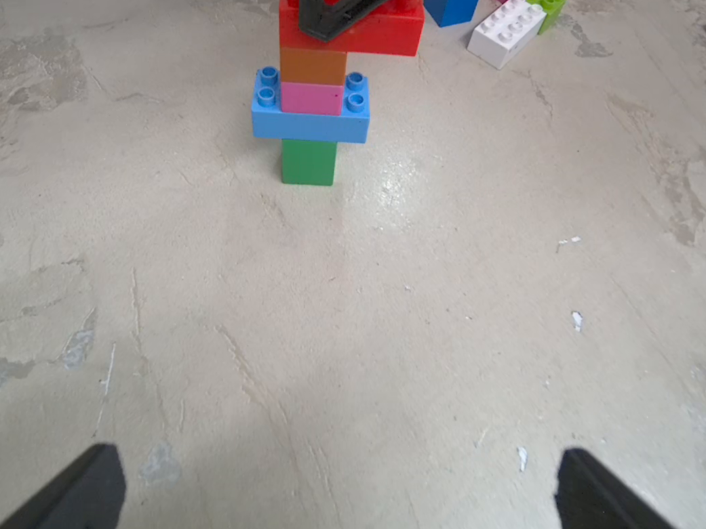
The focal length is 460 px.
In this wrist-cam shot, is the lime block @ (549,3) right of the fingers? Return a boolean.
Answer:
true
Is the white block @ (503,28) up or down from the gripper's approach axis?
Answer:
up
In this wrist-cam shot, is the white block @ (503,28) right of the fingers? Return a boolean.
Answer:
true
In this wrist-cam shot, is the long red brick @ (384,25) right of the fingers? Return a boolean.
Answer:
true
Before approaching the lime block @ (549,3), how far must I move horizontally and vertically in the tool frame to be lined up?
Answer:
17 centimeters to the right, 6 centimeters up
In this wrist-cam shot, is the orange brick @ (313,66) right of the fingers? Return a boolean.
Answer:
false
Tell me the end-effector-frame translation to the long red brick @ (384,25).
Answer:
2 centimeters to the right, 7 centimeters up, 16 centimeters forward
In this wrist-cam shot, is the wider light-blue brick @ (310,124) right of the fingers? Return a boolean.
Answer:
false
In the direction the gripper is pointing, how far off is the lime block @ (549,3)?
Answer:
35 centimeters
